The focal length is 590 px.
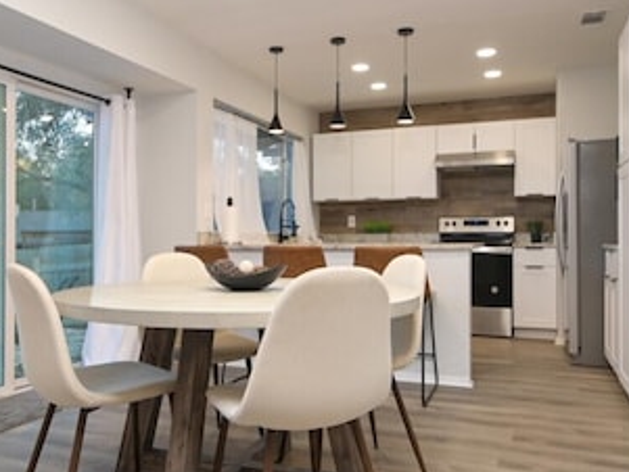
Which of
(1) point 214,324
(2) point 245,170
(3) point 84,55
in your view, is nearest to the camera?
(1) point 214,324

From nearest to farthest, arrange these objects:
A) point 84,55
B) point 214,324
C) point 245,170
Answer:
point 214,324 → point 84,55 → point 245,170

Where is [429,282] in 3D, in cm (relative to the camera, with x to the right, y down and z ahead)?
(75, 31, 394)

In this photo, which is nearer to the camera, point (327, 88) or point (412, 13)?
point (412, 13)

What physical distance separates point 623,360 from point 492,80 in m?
3.25

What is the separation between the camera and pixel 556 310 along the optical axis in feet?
18.5

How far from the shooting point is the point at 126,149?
450 cm

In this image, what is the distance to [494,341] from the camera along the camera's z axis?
221 inches

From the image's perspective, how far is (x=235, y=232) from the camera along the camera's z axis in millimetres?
5246

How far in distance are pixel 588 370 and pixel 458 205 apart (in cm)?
272

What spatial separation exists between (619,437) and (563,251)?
7.39ft

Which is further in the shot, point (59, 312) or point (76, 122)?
point (76, 122)

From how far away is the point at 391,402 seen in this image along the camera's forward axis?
360 centimetres

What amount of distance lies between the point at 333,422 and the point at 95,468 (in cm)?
139

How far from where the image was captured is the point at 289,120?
6.50 m

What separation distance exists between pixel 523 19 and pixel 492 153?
81.5 inches

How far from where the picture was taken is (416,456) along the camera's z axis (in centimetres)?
237

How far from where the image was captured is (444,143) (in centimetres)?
641

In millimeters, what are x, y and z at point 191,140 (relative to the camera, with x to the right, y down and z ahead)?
(-995, -764, 4666)

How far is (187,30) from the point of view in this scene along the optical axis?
4.36m

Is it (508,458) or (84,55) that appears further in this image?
(84,55)

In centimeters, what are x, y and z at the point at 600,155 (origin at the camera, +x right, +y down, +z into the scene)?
(209, -60, 443)

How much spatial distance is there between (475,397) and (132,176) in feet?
9.60
